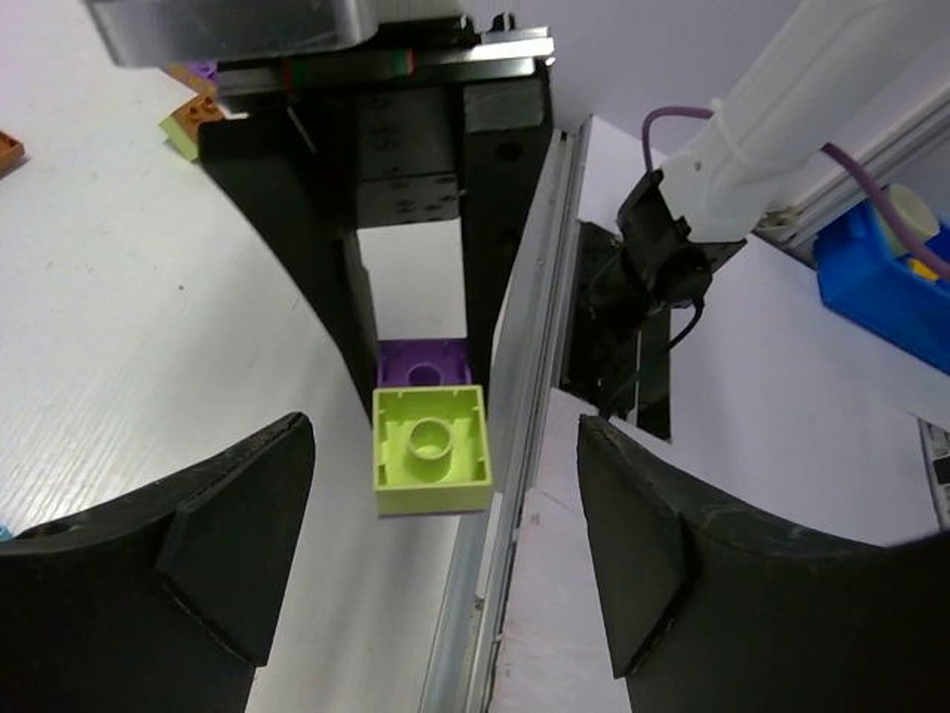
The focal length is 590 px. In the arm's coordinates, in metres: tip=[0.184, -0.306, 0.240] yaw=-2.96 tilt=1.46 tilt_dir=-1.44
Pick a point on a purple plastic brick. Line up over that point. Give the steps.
Purple plastic brick: at (410, 363)
Where the gripper would land: (413, 458)
Error right in the image ≈ 0.003 m
Error up in the image ≈ 0.044 m
Image right, in the arm's axes = (cos(yaw), sin(yaw)) = (cos(-2.96), sin(-2.96)) = (-0.984, -0.181)
Image up, in the arm's axes = (-sin(yaw), cos(yaw)) = (0.181, -0.984)
Move = error right × image right + error up × image up = 0.003 × (-0.984, -0.181) + 0.044 × (0.181, -0.984) = (0.005, -0.044) m
Target = tip + move = (0.184, -0.306) + (0.005, -0.044) = (0.189, -0.350) m
Distance to move = √(0.005² + (-0.044)²) = 0.044 m
Lined up to begin with (within 0.02 m)? 0.044 ≥ 0.02, so no
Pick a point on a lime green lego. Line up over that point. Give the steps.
Lime green lego: at (431, 434)
Where the gripper would land: (413, 458)
Error right in the image ≈ 0.006 m
Error up in the image ≈ 0.010 m
Image right, in the arm's axes = (cos(yaw), sin(yaw)) = (cos(-2.96), sin(-2.96)) = (-0.984, -0.181)
Image up, in the arm's axes = (-sin(yaw), cos(yaw)) = (0.181, -0.984)
Move = error right × image right + error up × image up = 0.006 × (-0.984, -0.181) + 0.010 × (0.181, -0.984) = (-0.004, -0.011) m
Target = tip + move = (0.184, -0.306) + (-0.004, -0.011) = (0.180, -0.317) m
Distance to move = √((-0.004)² + (-0.011)²) = 0.012 m
Lined up to begin with (within 0.02 m)? 0.012 < 0.02, so yes
